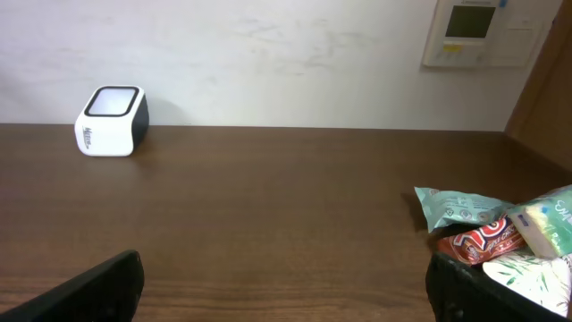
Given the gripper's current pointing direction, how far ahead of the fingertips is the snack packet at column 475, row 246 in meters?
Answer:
0.157 m more.
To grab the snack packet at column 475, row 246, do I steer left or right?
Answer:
Right, judging by the image.
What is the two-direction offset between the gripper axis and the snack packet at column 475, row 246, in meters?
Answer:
Shift 0.193 m right and 0.128 m down.
